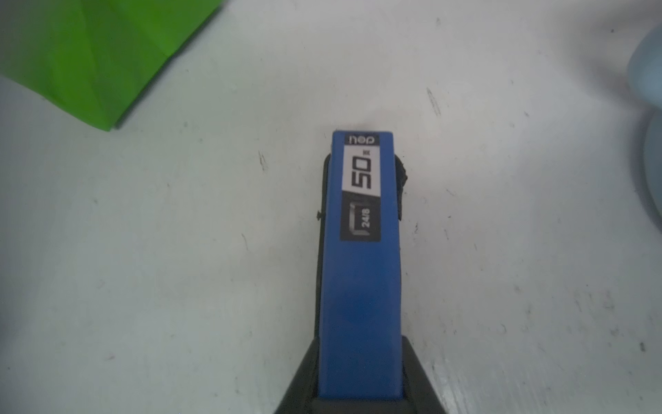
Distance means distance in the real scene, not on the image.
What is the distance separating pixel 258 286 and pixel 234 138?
0.260ft

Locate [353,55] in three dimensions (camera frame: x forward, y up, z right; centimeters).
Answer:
(14.5, 9.2, 0.9)

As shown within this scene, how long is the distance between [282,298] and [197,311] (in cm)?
4.2

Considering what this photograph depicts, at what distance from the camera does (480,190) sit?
12.5 centimetres

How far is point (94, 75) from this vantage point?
112mm

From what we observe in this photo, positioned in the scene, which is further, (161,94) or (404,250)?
(161,94)

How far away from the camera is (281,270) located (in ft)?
0.381

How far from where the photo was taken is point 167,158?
132 millimetres

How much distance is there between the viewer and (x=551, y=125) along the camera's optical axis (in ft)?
0.436

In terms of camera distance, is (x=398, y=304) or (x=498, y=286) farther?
(x=498, y=286)

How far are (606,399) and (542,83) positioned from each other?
155 mm

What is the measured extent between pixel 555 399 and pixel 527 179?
9.8 cm

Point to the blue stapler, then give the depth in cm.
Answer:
[359,287], 7.6 cm

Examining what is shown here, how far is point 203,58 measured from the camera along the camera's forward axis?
0.477ft

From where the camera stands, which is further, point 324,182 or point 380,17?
point 380,17

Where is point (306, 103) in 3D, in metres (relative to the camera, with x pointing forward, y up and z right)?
(0.138, 0.061, -0.020)

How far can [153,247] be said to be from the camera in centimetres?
12.1

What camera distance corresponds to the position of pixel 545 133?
132mm
